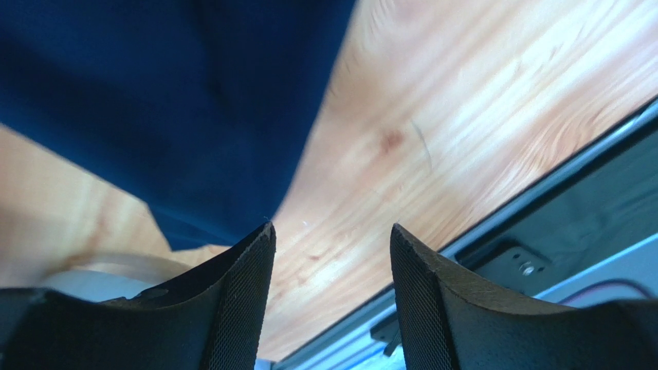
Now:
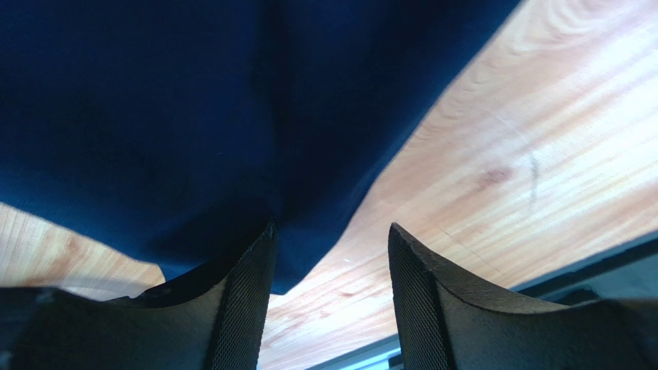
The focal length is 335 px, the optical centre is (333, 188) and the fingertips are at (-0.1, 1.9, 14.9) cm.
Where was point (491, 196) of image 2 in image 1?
[396, 157]
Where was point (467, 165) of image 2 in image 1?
[368, 132]
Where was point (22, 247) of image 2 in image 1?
[64, 227]
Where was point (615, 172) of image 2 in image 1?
[480, 129]
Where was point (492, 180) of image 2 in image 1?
[391, 143]
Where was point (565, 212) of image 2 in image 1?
[459, 166]
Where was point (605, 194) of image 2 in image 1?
[483, 148]
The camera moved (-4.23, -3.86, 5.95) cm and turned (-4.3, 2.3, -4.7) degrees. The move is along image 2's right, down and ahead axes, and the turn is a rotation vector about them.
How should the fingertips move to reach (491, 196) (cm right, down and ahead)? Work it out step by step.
Same point in image 1: (396, 157)
Lens distortion: small
Corrected for the turn = (396, 157) rotated by (4.3, -2.3, 4.7) degrees = (386, 137)
Disparity in x = 386 - 491 = -105 px
Pixels from centre = 386 - 333 = 53 px
Depth = (focal length × move right - pixels from centre × move ahead) / disparity = (335 × (-4.23) - 53 × 5.95) / (-105) = (-1417.05 - 315.35) / (-105) = -1732.4 / (-105) = 16.5 cm
Right of the camera = (x - centre x) × depth / focal length = (491 - 333) × 16.5 / 335 = 7.8 cm
Down from the camera = (y - centre y) × depth / focal length = (196 - 188) × 16.5 / 335 = 0.4 cm
Offset = (right, down, depth) - fingertips = (7.8, 0.4, 16.5) - (-0.1, 1.9, 14.9) = (7.9, -1.5, 1.6) cm
If I closed now, would that point be between the fingertips? no
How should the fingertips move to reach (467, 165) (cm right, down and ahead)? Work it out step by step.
Same point in image 1: (368, 132)
Lens distortion: small
Corrected for the turn = (368, 132) rotated by (4.3, -2.3, 4.7) degrees = (360, 109)
Disparity in x = 360 - 467 = -107 px
Pixels from centre = 360 - 333 = 27 px
Depth = (focal length × move right - pixels from centre × move ahead) / disparity = (335 × (-4.23) - 27 × 5.95) / (-107) = (-1417.05 - 160.65) / (-107) = -1577.7 / (-107) = 14.7 cm
Right of the camera = (x - centre x) × depth / focal length = (467 - 333) × 14.7 / 335 = 5.9 cm
Down from the camera = (y - centre y) × depth / focal length = (165 - 188) × 14.7 / 335 = -1.0 cm
Offset = (right, down, depth) - fingertips = (5.9, -1.0, 14.7) - (-0.1, 1.9, 14.9) = (6.0, -2.9, -0.2) cm
If I closed now, would that point be between the fingertips? no
